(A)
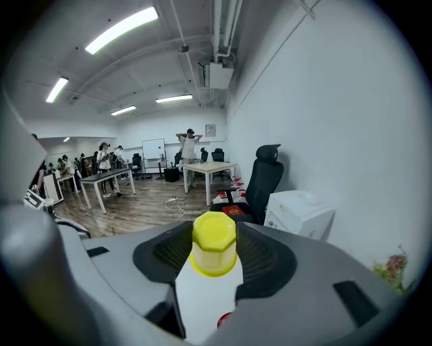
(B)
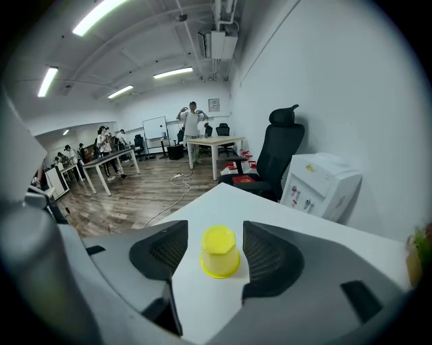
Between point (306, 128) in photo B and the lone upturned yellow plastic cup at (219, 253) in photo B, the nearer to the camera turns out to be the lone upturned yellow plastic cup at (219, 253) in photo B.
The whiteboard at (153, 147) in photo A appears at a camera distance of 14 feet.
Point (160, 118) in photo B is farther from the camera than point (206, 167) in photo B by 4 feet.
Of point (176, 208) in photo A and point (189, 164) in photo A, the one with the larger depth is point (189, 164) in photo A.
